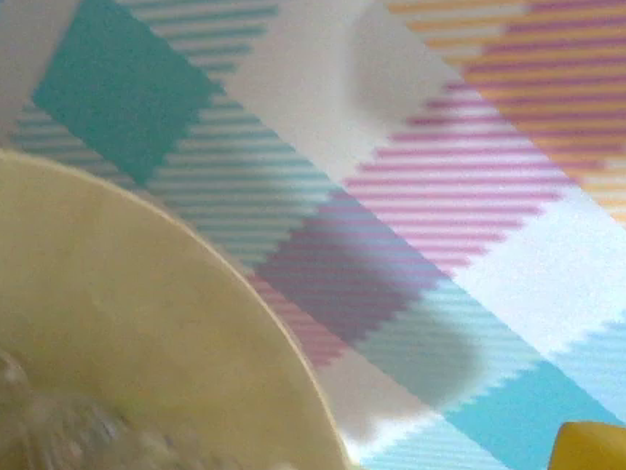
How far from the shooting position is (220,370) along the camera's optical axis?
0.294 metres

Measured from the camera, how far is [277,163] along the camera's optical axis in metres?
0.331

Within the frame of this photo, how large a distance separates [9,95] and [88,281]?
0.445 feet

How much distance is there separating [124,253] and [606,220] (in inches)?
10.02

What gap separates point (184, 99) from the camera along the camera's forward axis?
12.52 inches

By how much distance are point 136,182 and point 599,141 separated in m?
0.259

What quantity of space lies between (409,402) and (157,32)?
0.297m

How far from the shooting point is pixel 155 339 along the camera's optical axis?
306 millimetres

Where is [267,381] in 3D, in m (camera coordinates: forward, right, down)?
(0.282, -0.023, 0.073)

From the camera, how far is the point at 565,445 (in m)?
0.094

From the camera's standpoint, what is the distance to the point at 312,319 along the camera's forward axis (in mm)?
389

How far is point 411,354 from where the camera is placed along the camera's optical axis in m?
0.392

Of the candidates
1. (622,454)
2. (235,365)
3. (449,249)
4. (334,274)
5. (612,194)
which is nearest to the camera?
(622,454)

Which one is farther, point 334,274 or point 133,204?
point 334,274

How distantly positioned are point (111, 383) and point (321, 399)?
0.132 metres

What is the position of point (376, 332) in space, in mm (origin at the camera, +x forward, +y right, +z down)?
(386, 41, 65)

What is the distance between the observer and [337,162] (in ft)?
1.065

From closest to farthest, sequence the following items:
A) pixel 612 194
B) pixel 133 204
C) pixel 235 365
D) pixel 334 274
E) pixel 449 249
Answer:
pixel 133 204
pixel 235 365
pixel 612 194
pixel 449 249
pixel 334 274

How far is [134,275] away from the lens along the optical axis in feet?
0.946

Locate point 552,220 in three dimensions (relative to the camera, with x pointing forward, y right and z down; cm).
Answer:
(32.4, 13.0, -0.8)

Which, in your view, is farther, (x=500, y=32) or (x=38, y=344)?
(x=38, y=344)

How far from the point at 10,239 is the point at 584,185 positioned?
0.291m

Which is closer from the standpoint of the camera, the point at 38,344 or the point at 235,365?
the point at 235,365
